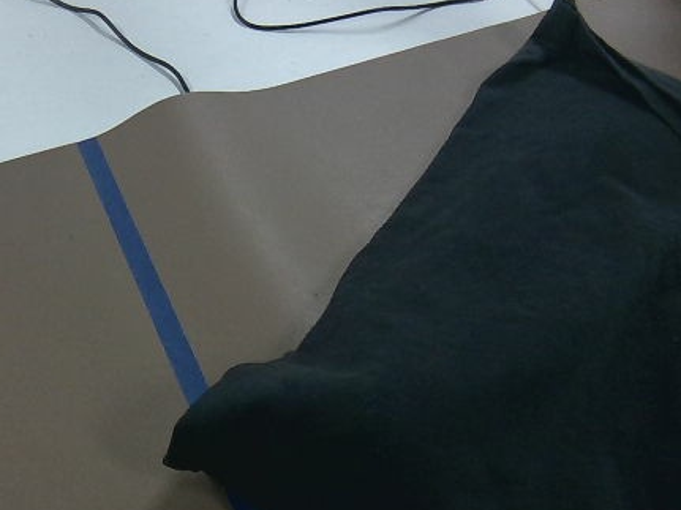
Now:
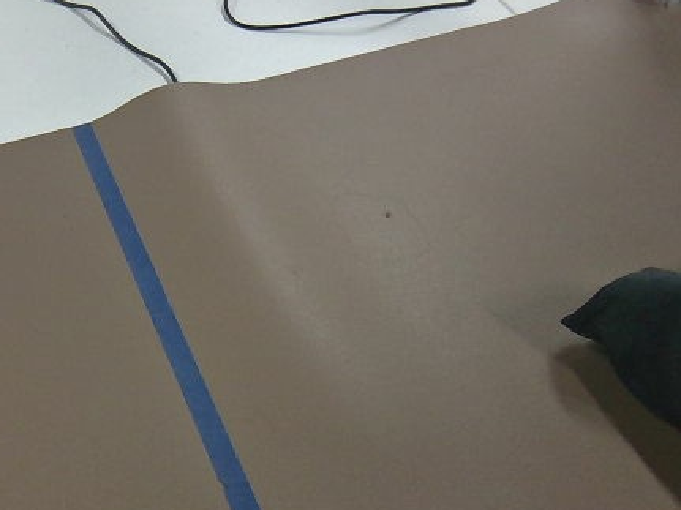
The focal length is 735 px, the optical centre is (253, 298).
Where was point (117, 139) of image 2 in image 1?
[125, 154]
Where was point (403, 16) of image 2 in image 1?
[419, 12]
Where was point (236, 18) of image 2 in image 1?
[246, 18]
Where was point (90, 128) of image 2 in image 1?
[96, 143]
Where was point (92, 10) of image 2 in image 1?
[97, 13]
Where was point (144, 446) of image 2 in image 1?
[158, 488]
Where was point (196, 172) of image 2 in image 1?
[209, 188]
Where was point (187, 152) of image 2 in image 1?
[198, 166]
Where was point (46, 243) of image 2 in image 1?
[52, 268]
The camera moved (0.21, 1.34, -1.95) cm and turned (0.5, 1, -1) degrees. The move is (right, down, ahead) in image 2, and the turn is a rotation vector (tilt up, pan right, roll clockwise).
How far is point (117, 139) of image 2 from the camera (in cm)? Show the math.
Same point in image 1: (125, 154)
Lens distortion: small
With the camera's turn undone = (125, 154) rotated by (-0.5, -1, 1) degrees = (114, 158)
Shift in y = 158 - 139 = 19 px
Pixels from centre = 158 - 298 = -140 px
Depth = (focal length * move down - pixels from centre * move ahead) / shift = (735 * 1.34 - (-140) * (-1.95)) / 19 = (984.9 - 273) / 19 = 711.9 / 19 = 37.5 cm
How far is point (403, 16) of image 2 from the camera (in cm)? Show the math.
Same point in image 1: (419, 12)
Lens distortion: small
With the camera's turn undone = (419, 12) rotated by (-0.5, -1, 1) degrees = (410, 23)
Shift in x = 410 - 403 = 7 px, too small to triangulate
Estimated depth ~ 64.0 cm
